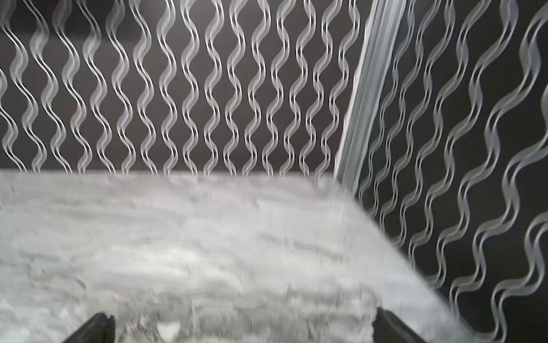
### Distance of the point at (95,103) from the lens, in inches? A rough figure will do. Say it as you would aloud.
Eighteen inches.

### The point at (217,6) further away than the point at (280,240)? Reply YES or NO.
YES.

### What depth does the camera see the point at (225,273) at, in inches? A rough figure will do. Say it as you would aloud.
Twelve inches.

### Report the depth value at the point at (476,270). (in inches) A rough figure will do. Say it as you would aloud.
Fourteen inches.

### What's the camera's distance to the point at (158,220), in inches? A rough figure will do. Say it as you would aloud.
Fourteen inches.

